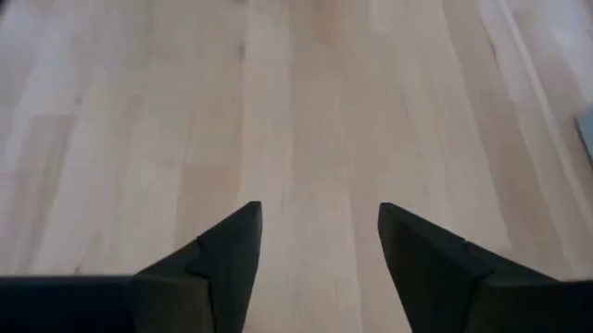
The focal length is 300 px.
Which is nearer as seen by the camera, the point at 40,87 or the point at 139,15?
the point at 40,87

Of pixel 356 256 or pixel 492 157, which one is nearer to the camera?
pixel 356 256

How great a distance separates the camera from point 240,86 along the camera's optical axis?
0.289m

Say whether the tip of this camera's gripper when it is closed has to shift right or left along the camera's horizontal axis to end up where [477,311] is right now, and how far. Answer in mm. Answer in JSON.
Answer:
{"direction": "right", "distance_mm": 25}

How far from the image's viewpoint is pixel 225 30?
31.3 cm

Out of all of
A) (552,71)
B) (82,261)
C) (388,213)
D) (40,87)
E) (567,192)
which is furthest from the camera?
(552,71)

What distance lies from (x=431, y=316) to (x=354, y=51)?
11.68 inches

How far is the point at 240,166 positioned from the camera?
25.8 cm

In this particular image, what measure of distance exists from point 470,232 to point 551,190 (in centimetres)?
10.3

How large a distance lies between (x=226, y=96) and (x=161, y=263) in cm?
23.8

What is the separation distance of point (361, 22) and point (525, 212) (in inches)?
10.03

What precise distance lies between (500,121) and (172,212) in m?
0.328

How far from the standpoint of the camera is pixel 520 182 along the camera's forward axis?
284 millimetres

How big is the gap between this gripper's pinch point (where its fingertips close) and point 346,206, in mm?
151

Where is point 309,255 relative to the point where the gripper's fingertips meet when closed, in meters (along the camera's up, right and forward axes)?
(-0.053, 0.000, 0.127)

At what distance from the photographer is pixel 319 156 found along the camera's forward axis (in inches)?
10.62

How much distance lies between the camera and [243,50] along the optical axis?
0.306m

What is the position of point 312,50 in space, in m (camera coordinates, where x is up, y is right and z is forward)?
(0.121, 0.018, 0.316)

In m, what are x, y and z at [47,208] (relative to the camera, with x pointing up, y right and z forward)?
(-0.033, -0.188, 0.227)

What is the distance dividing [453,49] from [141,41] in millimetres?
336

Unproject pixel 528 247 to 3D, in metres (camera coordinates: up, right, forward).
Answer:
(-0.072, 0.203, 0.260)

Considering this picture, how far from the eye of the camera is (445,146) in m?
0.290

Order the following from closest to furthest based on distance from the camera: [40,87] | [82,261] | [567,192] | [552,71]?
[82,261] < [40,87] < [567,192] < [552,71]

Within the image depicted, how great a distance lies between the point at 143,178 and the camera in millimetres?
244

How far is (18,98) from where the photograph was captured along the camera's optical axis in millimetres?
259

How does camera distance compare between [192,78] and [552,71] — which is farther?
[552,71]

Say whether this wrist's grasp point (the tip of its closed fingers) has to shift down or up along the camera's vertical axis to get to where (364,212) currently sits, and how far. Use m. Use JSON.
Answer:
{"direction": "down", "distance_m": 0.021}
